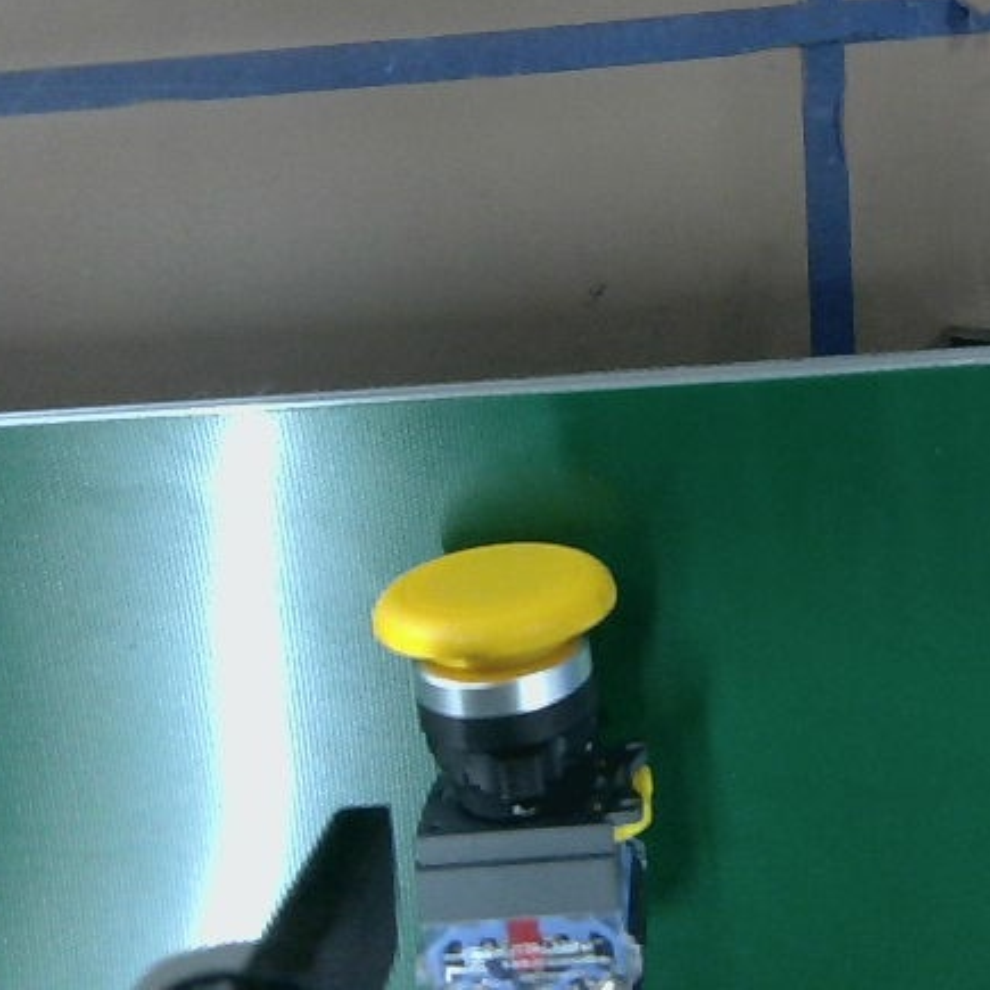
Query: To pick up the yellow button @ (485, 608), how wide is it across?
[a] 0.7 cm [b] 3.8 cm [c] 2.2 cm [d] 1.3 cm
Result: [b] 3.8 cm
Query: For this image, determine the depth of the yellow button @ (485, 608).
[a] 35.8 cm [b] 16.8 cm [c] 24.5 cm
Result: [b] 16.8 cm
